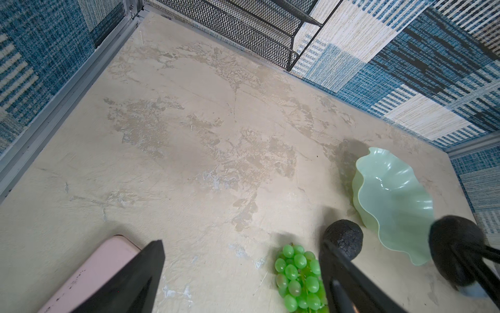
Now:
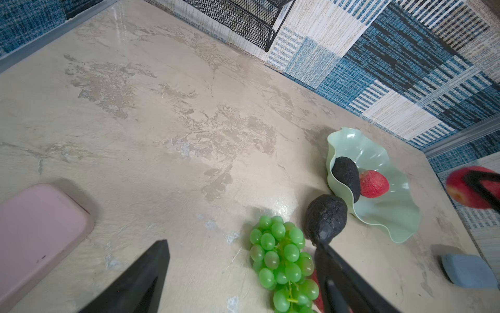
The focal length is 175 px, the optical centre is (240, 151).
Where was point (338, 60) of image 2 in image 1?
[362, 66]
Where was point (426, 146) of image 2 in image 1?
[450, 146]
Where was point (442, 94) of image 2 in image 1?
[476, 97]
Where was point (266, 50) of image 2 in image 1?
[288, 68]
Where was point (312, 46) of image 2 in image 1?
[335, 52]
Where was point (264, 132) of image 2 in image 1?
[285, 154]
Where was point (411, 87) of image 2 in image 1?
[441, 91]
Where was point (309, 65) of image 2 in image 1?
[331, 71]
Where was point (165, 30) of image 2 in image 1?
[187, 49]
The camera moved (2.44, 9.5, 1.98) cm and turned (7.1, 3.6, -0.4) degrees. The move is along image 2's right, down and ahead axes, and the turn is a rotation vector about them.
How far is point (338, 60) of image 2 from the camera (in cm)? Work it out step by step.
In image 1: (362, 66)
Lens distortion: small, but non-square pixels can throw off triangulation
Depth by eye ≈ 53.0 cm
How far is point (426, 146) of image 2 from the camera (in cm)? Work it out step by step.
In image 1: (450, 146)
Lens distortion: small
Without the rotation = (450, 146) rotated by (-7.1, -3.6, 0.4) degrees = (426, 169)
Disparity in y = 169 - 146 = 23 px
Pixels from centre = 169 - 151 = 18 px
Depth = (focal length · move down - pixels from centre · move ahead) / disparity = (175 · 9.5 - 18 · 1.98) / 23 = (1662.5 - 35.64) / 23 = 1626.86 / 23 = 70.7 cm
